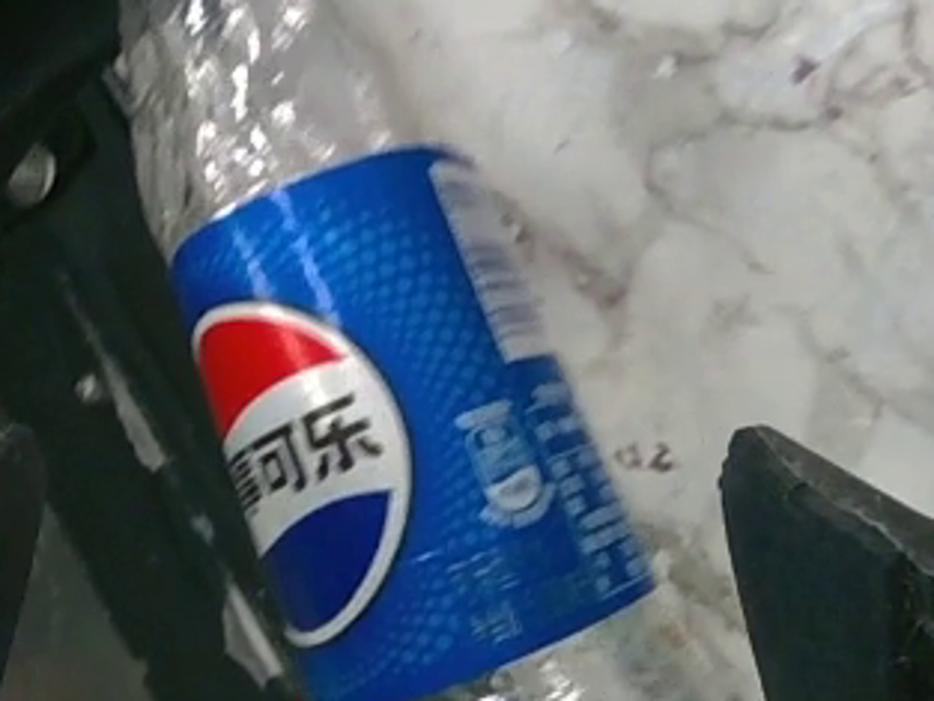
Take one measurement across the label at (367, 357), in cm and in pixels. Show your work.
Physical size ≈ 7.7 cm
Edge pixels: (297, 182), (491, 667)
Size in the image = √((491 − 297)² + (667 − 182)²) = 522 px
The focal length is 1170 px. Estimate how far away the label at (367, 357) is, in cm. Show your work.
Distance = focal length × physical size / size in the image = 1170 × 7.7 / 522 = 17.3 cm
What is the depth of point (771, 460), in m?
0.126
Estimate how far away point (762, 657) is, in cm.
13.1
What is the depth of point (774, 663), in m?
0.127
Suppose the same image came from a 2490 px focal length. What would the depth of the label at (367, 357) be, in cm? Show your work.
Distance = focal length × physical size / size in the image = 2490 × 7.7 / 522 = 36.7 cm
